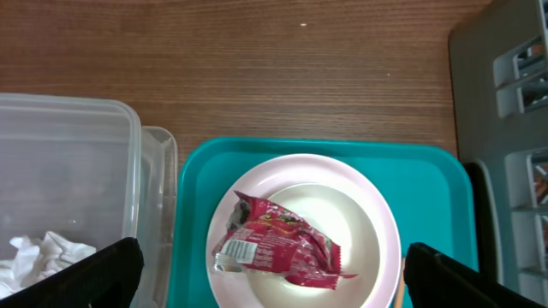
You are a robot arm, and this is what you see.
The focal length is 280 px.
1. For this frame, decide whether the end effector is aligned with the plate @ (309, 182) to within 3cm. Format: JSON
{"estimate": false}
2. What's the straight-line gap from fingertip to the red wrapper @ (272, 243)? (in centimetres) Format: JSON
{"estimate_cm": 13.4}
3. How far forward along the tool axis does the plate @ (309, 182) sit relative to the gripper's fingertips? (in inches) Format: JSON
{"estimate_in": 6.2}
